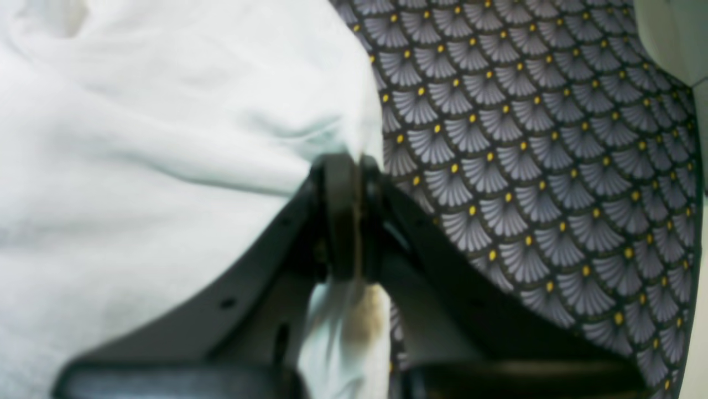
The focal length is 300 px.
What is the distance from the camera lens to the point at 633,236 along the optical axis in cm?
19.3

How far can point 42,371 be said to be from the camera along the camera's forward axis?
0.117m

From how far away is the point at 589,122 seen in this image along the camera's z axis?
0.213 meters

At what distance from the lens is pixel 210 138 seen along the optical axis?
0.150m

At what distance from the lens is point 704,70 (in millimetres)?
252

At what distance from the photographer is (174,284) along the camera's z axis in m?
0.134

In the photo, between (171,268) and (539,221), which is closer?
(171,268)

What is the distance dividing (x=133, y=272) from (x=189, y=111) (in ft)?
0.263

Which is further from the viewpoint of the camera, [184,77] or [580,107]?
[580,107]

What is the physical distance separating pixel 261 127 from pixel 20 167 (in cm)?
10.5

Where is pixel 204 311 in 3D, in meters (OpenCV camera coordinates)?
(-0.028, 0.020, 0.056)

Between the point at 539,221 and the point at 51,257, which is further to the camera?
the point at 539,221

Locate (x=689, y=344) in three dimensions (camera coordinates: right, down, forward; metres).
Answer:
(0.204, 0.088, 0.180)

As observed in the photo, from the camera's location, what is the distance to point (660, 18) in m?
0.260

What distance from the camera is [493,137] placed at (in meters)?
0.196

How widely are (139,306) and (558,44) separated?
312 millimetres

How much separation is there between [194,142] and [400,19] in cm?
15.8

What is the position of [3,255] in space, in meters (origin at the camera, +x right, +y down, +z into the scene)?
(-0.146, 0.023, 0.122)

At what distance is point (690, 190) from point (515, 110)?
0.467 ft

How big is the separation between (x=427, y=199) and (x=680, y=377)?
0.182 m

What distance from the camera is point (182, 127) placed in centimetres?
14.9
